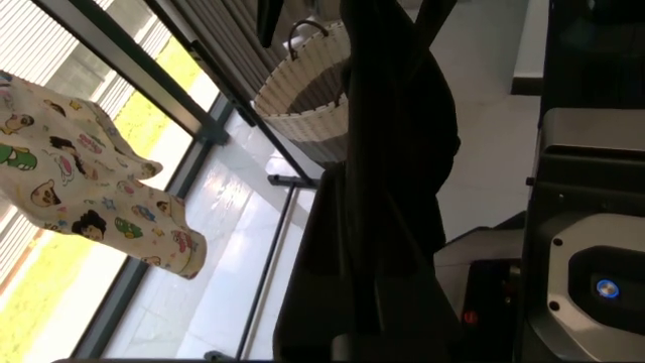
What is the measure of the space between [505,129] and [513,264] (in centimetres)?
60.6

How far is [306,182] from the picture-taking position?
1402 millimetres

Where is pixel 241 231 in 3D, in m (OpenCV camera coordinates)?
(-0.340, 0.213, 1.435)

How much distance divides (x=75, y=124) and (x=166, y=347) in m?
0.982

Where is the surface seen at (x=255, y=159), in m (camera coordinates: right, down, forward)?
(-0.310, -0.110, 1.598)

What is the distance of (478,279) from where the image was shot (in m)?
0.824

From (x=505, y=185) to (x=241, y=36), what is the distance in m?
1.265

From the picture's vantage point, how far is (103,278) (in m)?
1.382

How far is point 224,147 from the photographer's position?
1712 mm

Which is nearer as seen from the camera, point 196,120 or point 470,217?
point 470,217

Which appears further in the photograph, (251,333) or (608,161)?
(251,333)

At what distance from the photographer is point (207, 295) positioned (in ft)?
4.418

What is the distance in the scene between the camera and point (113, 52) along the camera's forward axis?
123.6 cm

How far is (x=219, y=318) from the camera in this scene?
127.9 cm

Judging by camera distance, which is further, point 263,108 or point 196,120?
point 196,120

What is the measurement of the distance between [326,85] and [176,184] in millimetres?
930

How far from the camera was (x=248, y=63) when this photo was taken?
1566 millimetres

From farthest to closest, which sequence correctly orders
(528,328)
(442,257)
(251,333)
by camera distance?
(251,333) → (442,257) → (528,328)

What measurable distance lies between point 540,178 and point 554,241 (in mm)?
77

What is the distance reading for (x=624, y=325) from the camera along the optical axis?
295mm

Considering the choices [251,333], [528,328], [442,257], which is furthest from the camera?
[251,333]

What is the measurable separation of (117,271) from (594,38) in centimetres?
170.8

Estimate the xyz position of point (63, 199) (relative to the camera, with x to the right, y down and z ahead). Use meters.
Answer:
(-0.403, 0.026, 0.515)
